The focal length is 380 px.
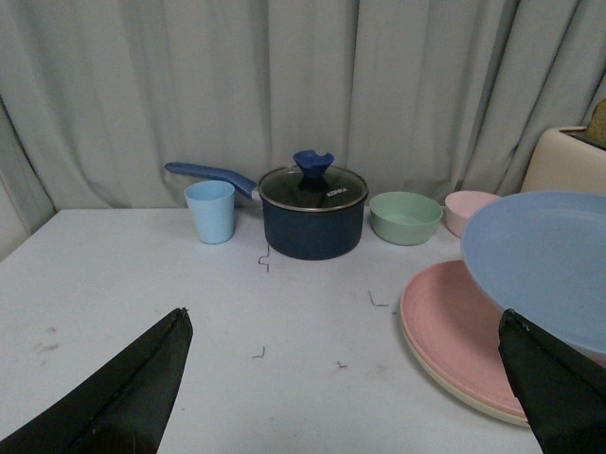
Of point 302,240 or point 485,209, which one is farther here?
point 302,240

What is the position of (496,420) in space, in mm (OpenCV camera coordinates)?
(179, 174, 345)

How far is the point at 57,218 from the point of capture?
0.676m

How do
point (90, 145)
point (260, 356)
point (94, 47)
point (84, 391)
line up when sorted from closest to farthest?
1. point (84, 391)
2. point (260, 356)
3. point (94, 47)
4. point (90, 145)

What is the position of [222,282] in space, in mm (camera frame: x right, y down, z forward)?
(-111, 69, 524)

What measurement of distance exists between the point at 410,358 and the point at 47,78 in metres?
0.627

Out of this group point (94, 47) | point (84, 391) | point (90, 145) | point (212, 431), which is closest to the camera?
point (84, 391)

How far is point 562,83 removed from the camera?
58.1 cm

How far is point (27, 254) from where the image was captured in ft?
1.905

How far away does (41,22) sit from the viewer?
0.515 meters

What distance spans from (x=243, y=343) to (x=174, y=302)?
122mm

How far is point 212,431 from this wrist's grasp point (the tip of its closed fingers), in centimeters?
30.0

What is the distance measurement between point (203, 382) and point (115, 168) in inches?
16.82

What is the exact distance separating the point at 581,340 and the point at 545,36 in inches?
18.25

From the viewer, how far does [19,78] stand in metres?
0.542

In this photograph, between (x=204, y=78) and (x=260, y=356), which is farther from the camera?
(x=204, y=78)

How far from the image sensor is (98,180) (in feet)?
2.148

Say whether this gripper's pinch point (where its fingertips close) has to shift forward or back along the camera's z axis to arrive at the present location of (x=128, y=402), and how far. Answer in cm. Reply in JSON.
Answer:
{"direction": "back", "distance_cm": 3.0}

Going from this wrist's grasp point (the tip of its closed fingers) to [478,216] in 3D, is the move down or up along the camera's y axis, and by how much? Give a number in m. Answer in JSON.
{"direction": "up", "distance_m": 0.039}

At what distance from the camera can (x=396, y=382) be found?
382 millimetres

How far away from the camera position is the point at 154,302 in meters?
0.489

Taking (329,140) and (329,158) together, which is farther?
(329,140)

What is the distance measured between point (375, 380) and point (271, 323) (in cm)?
13.9

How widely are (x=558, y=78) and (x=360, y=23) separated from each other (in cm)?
32.6

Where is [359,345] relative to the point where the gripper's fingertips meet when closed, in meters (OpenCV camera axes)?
(0.055, 0.106, 0.323)

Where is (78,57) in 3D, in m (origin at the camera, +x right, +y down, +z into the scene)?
(-0.324, -0.253, 0.541)

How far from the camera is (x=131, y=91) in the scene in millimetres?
557
